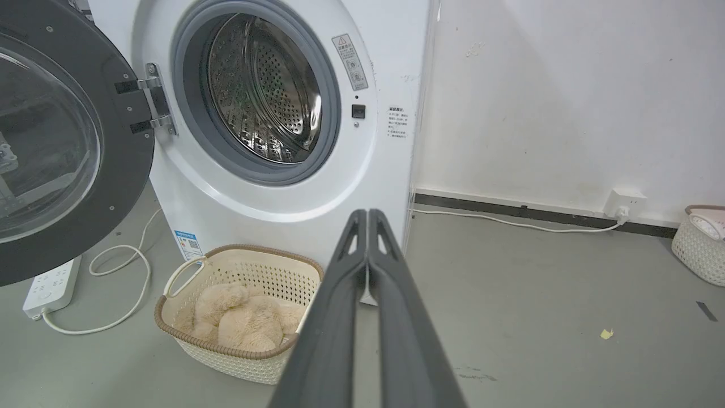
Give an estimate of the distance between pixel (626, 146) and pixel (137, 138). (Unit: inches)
About 50.3 inches.
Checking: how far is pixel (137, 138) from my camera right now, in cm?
About 52.2 centimetres.
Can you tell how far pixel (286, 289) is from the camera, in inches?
About 26.7 inches.
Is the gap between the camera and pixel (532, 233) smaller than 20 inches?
No.
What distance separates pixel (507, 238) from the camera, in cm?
About 93.6 centimetres.
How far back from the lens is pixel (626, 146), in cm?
About 82.4 centimetres.
